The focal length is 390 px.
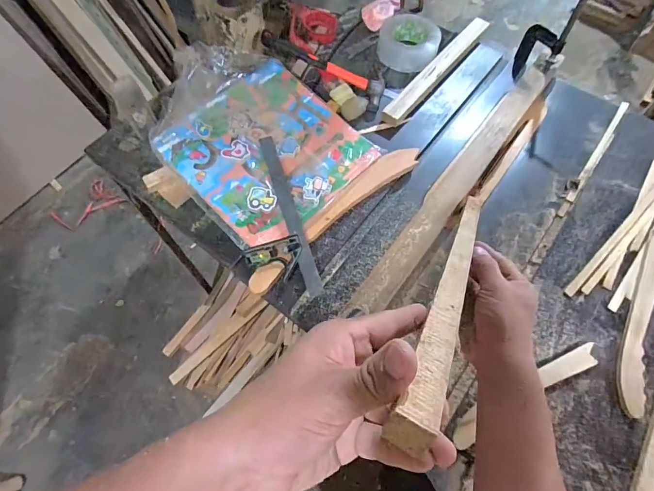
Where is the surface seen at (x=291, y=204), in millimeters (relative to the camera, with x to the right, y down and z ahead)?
(-60, -71, 664)

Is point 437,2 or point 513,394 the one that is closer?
point 513,394

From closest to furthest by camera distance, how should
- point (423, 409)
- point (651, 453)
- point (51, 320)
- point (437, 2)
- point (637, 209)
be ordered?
1. point (423, 409)
2. point (651, 453)
3. point (637, 209)
4. point (51, 320)
5. point (437, 2)

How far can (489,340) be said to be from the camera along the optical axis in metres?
0.394

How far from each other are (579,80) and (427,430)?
100.83 inches

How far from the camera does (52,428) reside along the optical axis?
1.367 m

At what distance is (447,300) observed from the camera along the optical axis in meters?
0.304

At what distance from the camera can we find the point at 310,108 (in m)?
0.755

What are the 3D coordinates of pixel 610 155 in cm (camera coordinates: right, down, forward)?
(55.5, -17.5, 76.0)

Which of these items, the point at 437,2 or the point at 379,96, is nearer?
the point at 379,96

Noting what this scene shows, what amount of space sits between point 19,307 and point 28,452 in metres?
0.543

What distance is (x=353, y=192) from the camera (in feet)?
2.272

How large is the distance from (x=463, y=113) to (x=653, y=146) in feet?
1.222

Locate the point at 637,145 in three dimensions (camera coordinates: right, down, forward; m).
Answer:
(0.614, -0.197, 0.769)

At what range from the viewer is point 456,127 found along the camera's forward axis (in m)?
0.784

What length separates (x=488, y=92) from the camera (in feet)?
2.778

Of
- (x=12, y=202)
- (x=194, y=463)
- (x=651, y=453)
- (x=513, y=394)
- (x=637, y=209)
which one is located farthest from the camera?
(x=12, y=202)

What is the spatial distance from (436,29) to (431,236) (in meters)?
0.524

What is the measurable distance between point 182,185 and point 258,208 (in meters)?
0.154

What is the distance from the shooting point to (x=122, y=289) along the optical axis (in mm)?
1534

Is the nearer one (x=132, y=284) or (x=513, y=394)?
(x=513, y=394)

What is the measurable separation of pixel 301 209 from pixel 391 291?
0.207 metres

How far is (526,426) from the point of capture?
13.61 inches
